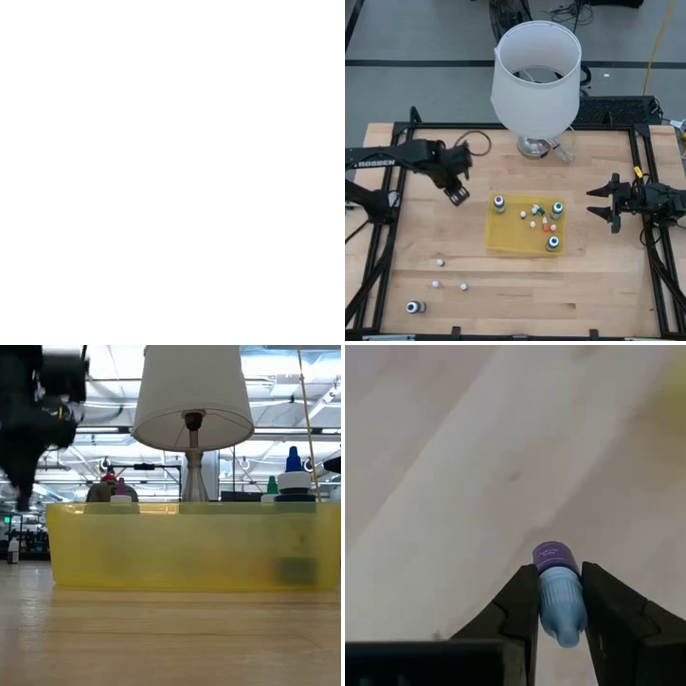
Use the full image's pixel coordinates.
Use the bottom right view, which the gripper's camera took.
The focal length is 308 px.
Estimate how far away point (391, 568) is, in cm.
20.3
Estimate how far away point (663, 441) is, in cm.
19.8
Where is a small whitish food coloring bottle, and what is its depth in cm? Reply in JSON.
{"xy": [555, 593], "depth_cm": 8.7}
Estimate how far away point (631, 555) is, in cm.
21.2
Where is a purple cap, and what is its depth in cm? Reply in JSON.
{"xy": [550, 555], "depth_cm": 10.4}
